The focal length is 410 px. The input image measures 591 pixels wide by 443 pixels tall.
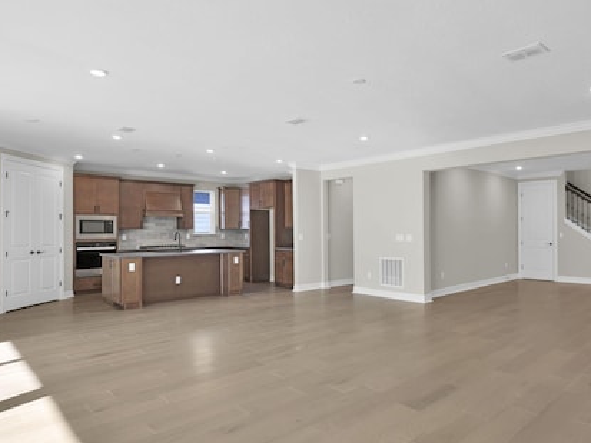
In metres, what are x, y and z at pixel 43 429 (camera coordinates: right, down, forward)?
(-1.62, 1.36, 2.86)

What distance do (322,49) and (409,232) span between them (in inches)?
184

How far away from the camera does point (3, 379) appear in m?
3.88

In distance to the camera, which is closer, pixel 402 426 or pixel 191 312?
pixel 402 426

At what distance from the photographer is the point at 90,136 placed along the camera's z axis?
634 centimetres

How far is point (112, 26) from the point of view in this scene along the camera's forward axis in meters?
2.87

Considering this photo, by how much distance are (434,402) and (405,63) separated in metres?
2.67

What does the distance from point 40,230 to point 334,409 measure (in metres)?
6.91

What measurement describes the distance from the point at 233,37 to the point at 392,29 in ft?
3.68

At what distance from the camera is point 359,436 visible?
8.14ft

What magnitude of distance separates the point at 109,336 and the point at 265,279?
5910 mm

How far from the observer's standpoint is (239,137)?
6197mm

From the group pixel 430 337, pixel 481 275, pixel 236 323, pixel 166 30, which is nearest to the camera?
pixel 166 30

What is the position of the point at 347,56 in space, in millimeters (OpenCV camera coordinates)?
(423, -1300, 3183)

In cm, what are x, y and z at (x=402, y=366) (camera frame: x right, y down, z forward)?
(102, 136, 369)

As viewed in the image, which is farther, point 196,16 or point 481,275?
point 481,275

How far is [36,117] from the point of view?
534cm

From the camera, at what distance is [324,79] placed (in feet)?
12.1

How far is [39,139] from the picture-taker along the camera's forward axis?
660 cm

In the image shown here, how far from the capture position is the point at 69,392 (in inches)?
137

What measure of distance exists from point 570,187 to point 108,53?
993cm

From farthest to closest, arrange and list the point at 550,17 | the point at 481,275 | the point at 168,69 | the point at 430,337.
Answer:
the point at 481,275
the point at 430,337
the point at 168,69
the point at 550,17

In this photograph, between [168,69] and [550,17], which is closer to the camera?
[550,17]
